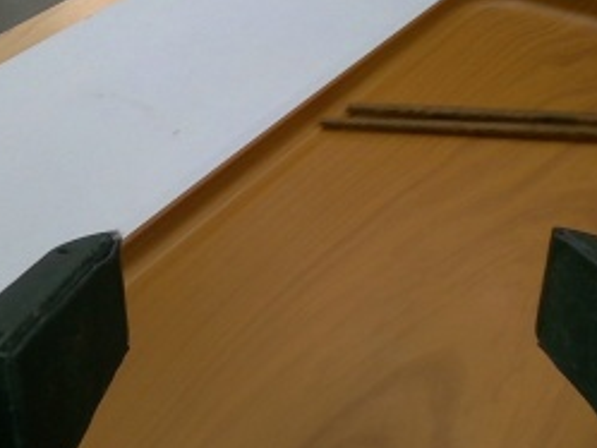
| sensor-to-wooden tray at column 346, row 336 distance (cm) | 18.5 |
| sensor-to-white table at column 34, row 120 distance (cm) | 30.0 |
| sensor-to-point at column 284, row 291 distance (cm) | 20.0 |
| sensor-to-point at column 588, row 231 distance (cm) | 20.1 |
